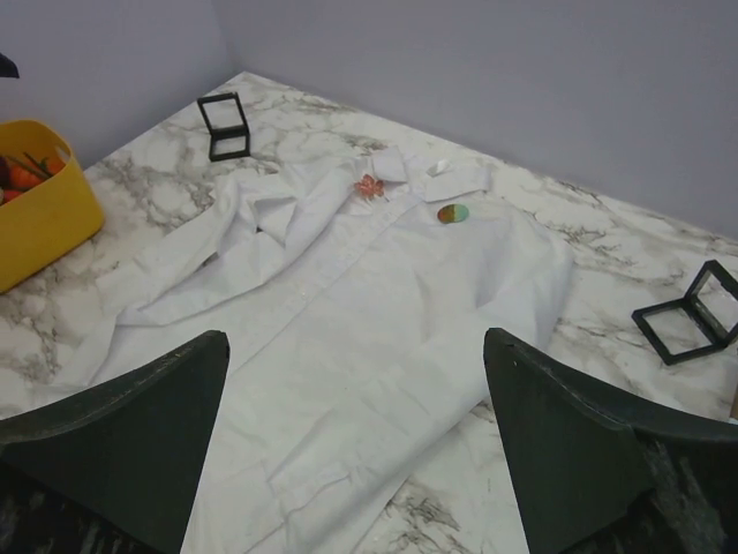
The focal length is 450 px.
Is pixel <680, 319> nearer to the camera than pixel <27, 129>, or the other way round?
pixel <680, 319>
nearer the camera? pixel <125, 401> or pixel <250, 503>
pixel <125, 401>
Say which is more distant from the camera: pixel <458, 462> or pixel <13, 405>.
pixel <13, 405>
